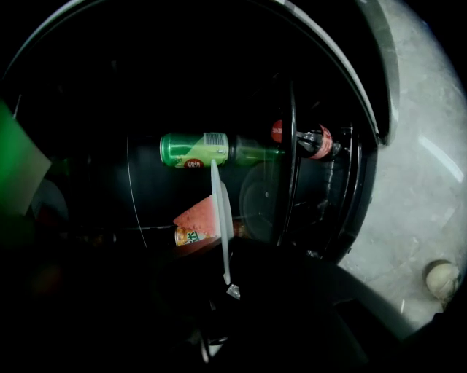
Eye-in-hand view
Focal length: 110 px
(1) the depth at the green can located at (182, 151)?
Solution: 15.9 centimetres
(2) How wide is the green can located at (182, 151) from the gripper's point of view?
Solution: 5.2 centimetres
